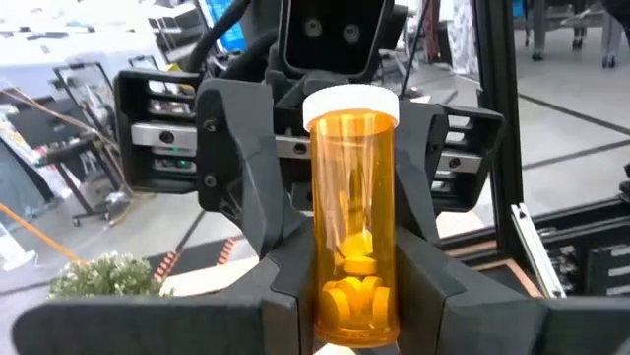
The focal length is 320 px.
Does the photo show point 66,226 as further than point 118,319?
Yes

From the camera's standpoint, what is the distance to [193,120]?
0.495ft

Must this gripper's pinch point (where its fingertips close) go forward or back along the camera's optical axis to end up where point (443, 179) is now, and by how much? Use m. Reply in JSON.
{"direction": "forward", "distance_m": 0.071}

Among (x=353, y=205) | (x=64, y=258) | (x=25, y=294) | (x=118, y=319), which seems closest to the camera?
(x=118, y=319)

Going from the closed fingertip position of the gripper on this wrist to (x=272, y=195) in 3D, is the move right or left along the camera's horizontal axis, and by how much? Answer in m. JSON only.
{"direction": "left", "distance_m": 0.023}

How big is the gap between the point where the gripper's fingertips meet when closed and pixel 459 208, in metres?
0.093

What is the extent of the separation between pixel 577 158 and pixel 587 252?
6.682ft

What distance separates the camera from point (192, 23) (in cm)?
464.1

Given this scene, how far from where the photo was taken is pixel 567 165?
2.037m

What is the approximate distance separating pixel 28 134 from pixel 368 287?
5.156 m

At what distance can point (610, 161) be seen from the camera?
194.6cm

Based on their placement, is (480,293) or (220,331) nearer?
(220,331)

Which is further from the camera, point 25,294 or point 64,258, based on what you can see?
point 64,258

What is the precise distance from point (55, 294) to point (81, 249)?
359.9 cm

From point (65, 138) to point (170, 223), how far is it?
220.9 cm

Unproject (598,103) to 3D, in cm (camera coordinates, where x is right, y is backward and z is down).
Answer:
(237.3, -266.8, -65.8)

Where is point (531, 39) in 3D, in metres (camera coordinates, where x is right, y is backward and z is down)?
(3.087, -4.558, -2.035)

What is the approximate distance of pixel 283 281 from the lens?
0.065 m

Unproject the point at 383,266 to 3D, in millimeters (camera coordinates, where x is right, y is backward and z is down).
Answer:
(17, -83, 22)

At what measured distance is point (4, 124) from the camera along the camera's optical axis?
12.172 feet

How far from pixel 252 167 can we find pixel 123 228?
13.211 ft

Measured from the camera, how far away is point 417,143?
129mm

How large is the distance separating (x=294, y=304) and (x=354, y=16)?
0.141 meters

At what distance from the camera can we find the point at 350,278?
0.081 metres

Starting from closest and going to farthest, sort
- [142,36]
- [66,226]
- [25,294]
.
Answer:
[25,294] → [66,226] → [142,36]

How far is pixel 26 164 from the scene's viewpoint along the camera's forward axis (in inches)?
155.70

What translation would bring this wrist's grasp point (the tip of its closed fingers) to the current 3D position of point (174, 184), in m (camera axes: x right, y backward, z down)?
(-0.079, -0.045, -0.017)
